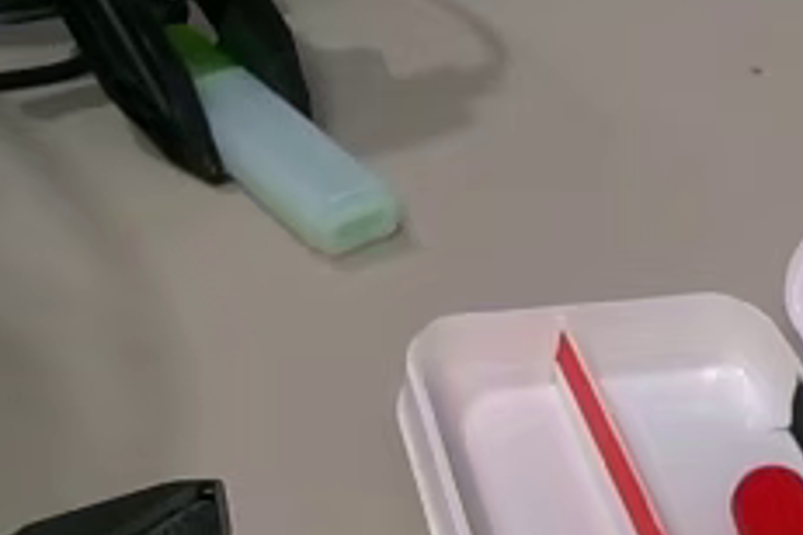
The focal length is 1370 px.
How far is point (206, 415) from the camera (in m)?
0.315
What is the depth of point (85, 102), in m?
0.420
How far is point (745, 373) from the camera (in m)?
0.332
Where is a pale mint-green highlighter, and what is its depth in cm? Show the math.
Pixel: (293, 168)
Opposite edges: (239, 182), (297, 113)
Span in the image = sqrt((297 - 239)**2 + (182 - 113)**2) = 90 px
Real span ~ 2.6 cm
Depth = focal length * real span / span in the image = 1370 * 2.6 / 90 = 39.6 cm
